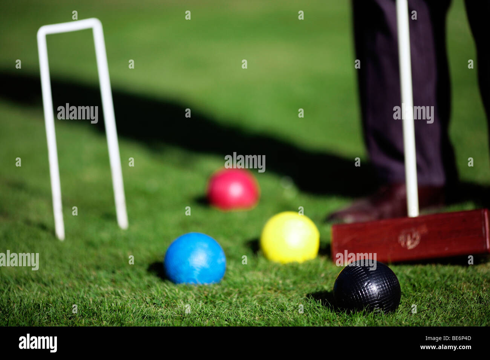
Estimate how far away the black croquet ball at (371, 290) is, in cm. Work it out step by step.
Endpoints: (333, 288), (400, 288)
Physical size ≈ 35.5 cm
Size in pixels = 400 − 333 = 67 px
Focal length ≈ 490 px
Depth = focal length × physical size / size in pixels = 490 × 35.5 / 67 = 259.6 cm
